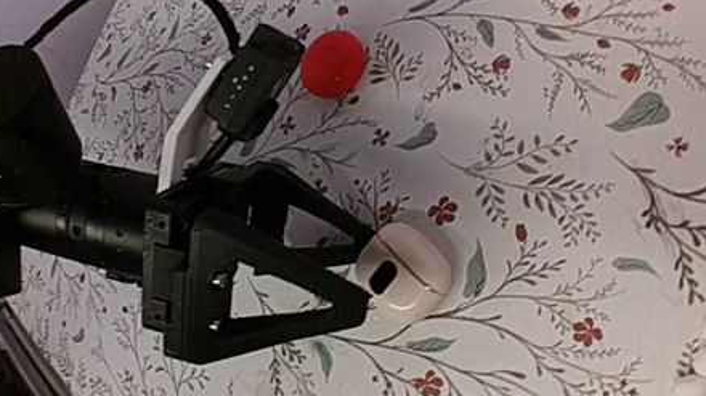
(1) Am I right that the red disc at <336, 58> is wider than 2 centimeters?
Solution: yes
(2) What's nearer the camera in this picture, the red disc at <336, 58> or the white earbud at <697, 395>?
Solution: white earbud
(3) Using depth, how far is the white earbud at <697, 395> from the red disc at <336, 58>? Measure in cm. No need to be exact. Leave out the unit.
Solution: 29
